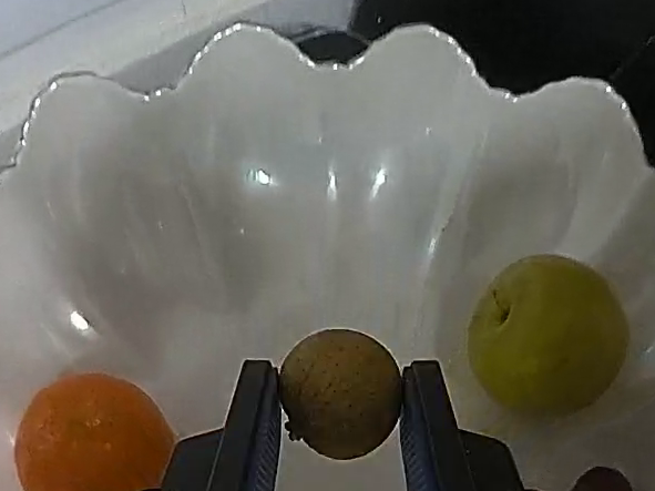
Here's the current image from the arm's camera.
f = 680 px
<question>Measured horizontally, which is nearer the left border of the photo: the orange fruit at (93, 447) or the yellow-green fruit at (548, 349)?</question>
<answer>the orange fruit</answer>
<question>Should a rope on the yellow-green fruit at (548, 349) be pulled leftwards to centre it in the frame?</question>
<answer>yes</answer>
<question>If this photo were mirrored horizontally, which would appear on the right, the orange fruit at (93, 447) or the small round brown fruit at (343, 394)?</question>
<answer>the orange fruit</answer>
